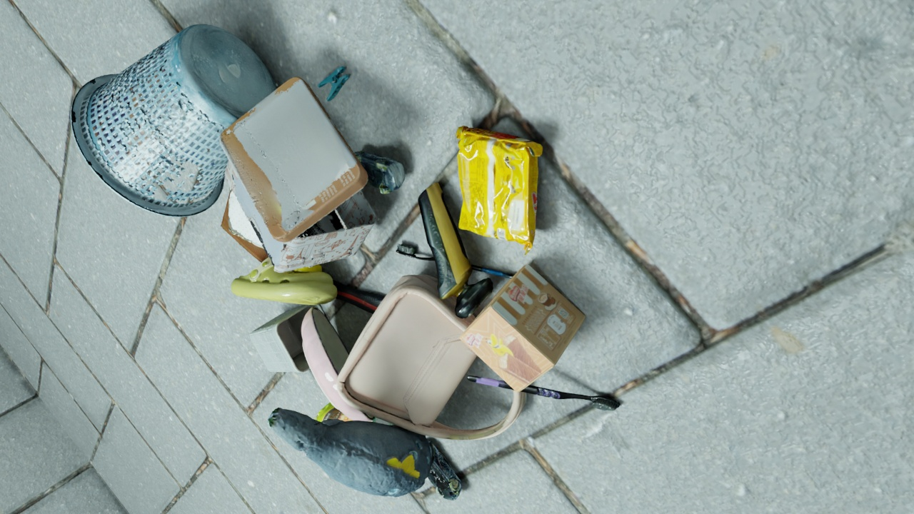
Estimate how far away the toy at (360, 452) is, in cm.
86.9
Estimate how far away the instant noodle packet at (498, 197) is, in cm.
72.7
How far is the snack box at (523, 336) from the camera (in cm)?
75.4
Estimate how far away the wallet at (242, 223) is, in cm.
105.7
